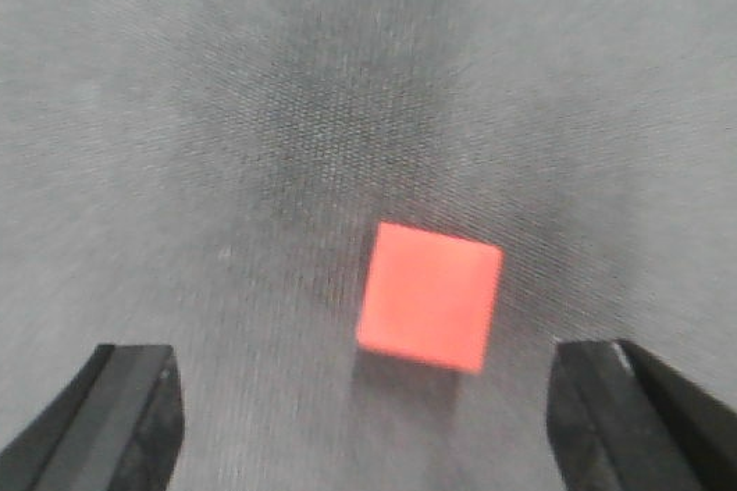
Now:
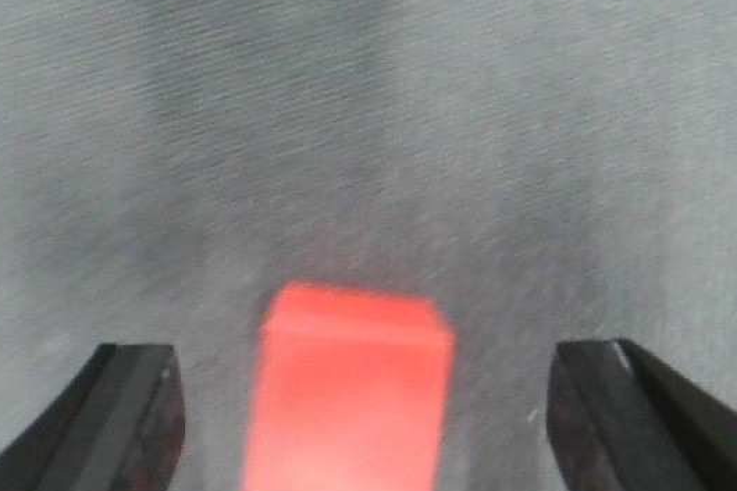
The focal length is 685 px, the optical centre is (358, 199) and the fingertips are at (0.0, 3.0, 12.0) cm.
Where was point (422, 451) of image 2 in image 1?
[477, 328]
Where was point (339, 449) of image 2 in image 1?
[422, 320]
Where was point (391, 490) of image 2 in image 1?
[454, 351]
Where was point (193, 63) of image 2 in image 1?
[332, 75]
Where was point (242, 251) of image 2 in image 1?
[358, 201]
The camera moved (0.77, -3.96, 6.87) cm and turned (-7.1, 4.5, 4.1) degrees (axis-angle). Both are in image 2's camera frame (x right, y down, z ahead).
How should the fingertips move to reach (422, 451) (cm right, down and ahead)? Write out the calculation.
In image 1: (477, 328)
Lens distortion: small
With the camera's turn undone = (477, 328) rotated by (7.1, -4.5, -4.1) degrees = (427, 234)
Parallax in y = 234 − 451 = -217 px
Pixels from centre = 234 − 199 = 35 px
Depth = (focal length × move down − pixels from centre × move ahead) ÷ parallax = (685 × (-3.96) − 35 × 6.87) ÷ (-217) = (-2712.6 − 240.45) ÷ (-217) = -2953.05 ÷ (-217) = 13.6 cm
Right of the camera = (x − centre x) × depth ÷ focal length = (422 − 358) × 13.6 ÷ 685 = 1.3 cm
Down from the camera = (y − centre y) × depth ÷ focal length = (451 − 199) × 13.6 ÷ 685 = 5.0 cm
Offset = (right, down, depth) − fingertips = (1.3, 5.0, 13.6) − (0.0, 3.0, 12.0) = (1.3, 2.0, 1.6) cm
Is that point where the fingertips would close? no
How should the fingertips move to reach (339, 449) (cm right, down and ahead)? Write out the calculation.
In image 1: (422, 320)
Lens distortion: small
With the camera's turn undone = (422, 320) rotated by (7.1, -4.5, -4.1) degrees = (373, 231)
Parallax in y = 231 − 449 = -218 px
Pixels from centre = 231 − 199 = 32 px
Depth = (focal length × move down − pixels from centre × move ahead) ÷ parallax = (685 × (-3.96) − 32 × 6.87) ÷ (-218) = (-2712.6 − 219.84) ÷ (-218) = -2932.44 ÷ (-218) = 13.5 cm
Right of the camera = (x − centre x) × depth ÷ focal length = (339 − 358) × 13.5 ÷ 685 = -0.4 cm
Down from the camera = (y − centre y) × depth ÷ focal length = (449 − 199) × 13.5 ÷ 685 = 4.9 cm
Offset = (right, down, depth) − fingertips = (-0.4, 4.9, 13.5) − (0.0, 3.0, 12.0) = (-0.4, 1.9, 1.5) cm
Is that point where the fingertips would close? no
